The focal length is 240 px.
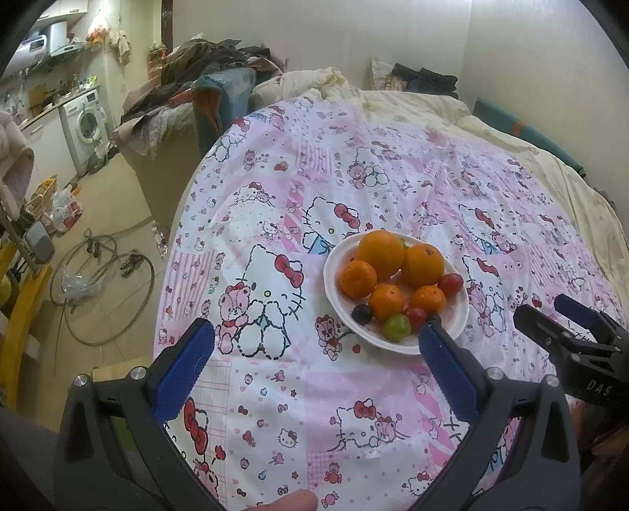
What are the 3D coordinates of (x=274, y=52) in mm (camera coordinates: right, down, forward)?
(-223, -1085, 969)

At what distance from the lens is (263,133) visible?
0.45 metres

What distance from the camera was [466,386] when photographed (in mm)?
59

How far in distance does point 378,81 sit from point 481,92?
2.505 ft

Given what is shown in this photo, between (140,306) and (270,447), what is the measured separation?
863 mm

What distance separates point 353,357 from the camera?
0.24 m

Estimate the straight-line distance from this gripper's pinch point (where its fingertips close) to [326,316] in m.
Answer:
0.14

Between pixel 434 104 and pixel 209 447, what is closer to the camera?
pixel 209 447

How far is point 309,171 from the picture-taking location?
45.2cm

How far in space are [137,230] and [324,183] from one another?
1.07m

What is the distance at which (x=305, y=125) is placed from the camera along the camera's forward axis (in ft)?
1.89

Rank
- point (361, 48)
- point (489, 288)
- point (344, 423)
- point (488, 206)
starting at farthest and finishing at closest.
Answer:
point (361, 48), point (488, 206), point (489, 288), point (344, 423)

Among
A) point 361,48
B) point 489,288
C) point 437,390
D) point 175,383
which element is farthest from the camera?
point 361,48

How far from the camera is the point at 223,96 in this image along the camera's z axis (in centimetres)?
37.1

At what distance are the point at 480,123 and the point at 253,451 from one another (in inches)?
57.51

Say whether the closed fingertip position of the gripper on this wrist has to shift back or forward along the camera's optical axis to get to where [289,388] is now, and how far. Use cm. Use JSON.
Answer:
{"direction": "forward", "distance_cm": 6.8}

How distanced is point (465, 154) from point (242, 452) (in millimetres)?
879

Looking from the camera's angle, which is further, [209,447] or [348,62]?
[348,62]

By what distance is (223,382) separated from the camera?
189 millimetres

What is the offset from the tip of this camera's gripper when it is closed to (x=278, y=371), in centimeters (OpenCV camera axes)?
(-3.5, 7.8, 7.7)

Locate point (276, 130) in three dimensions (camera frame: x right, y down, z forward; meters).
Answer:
(-0.087, -0.266, 0.477)

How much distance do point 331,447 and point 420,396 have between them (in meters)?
0.11

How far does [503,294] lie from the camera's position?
0.29 meters

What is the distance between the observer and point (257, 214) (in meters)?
0.34

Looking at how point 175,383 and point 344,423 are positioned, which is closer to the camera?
point 175,383

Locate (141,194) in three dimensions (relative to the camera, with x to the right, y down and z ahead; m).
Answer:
(-1.061, -0.351, 1.166)

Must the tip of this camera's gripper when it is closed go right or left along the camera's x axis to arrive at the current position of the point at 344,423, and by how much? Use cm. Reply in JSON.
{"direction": "right", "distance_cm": 2.7}
